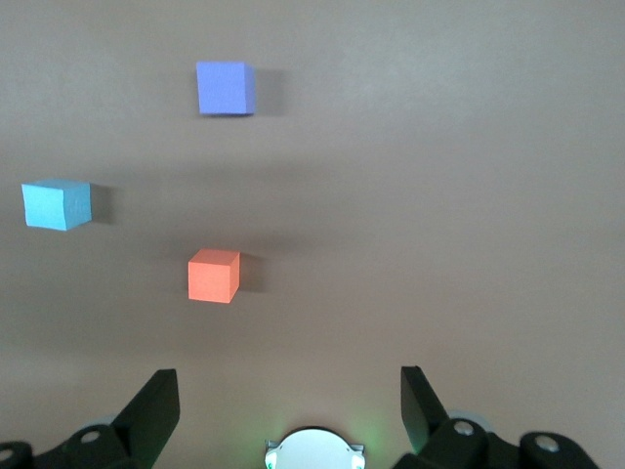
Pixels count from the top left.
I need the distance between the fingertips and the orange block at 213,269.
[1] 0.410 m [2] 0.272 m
[1] 0.410 m
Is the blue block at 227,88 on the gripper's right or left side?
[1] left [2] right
[1] left
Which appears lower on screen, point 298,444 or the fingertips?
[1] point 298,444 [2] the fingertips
[1] point 298,444
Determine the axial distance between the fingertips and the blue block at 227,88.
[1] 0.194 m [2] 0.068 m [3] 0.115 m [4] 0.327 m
[4] 0.327 m
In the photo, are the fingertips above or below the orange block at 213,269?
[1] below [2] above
[1] below
